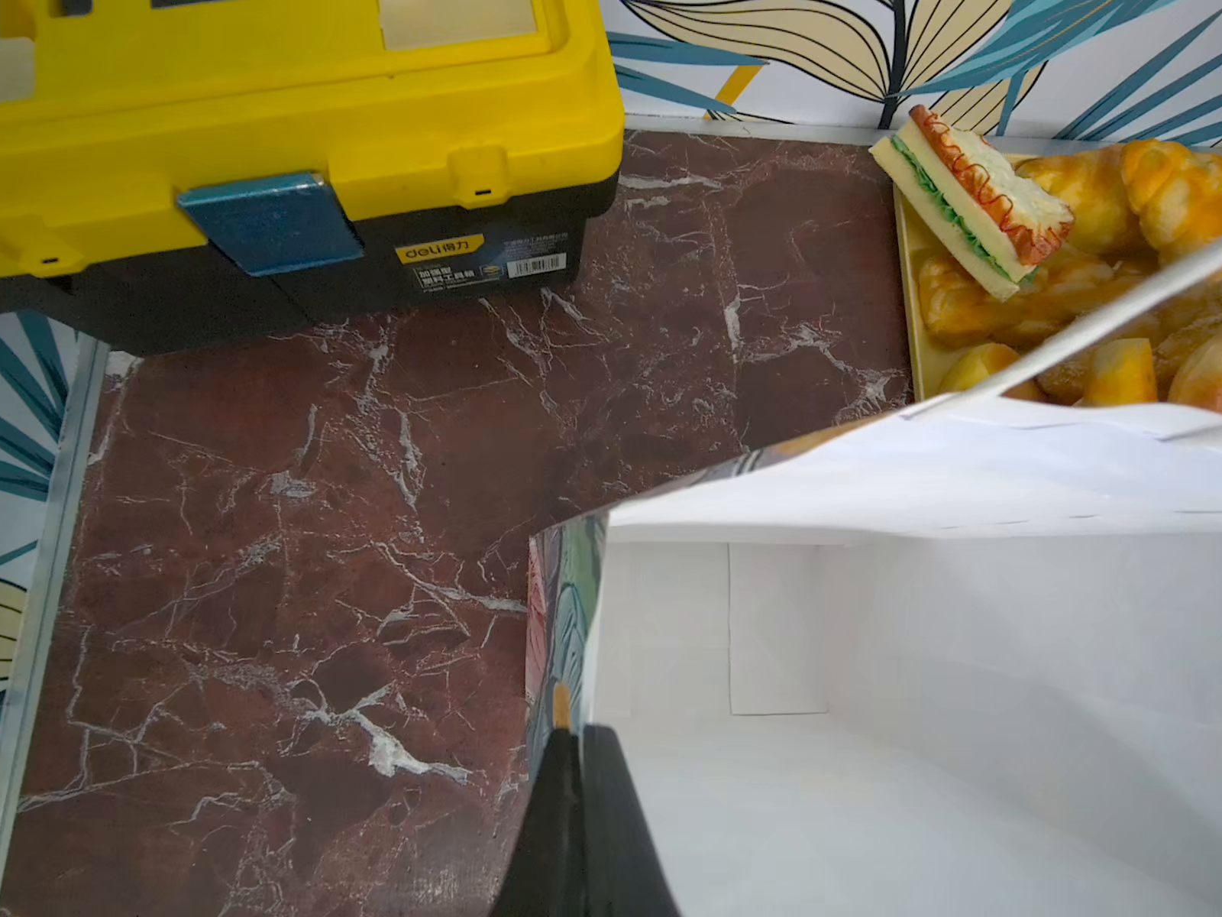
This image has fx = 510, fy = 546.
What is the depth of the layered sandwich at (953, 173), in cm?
37.0
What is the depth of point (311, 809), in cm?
32.7
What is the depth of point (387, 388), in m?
0.380
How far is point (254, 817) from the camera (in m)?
0.325
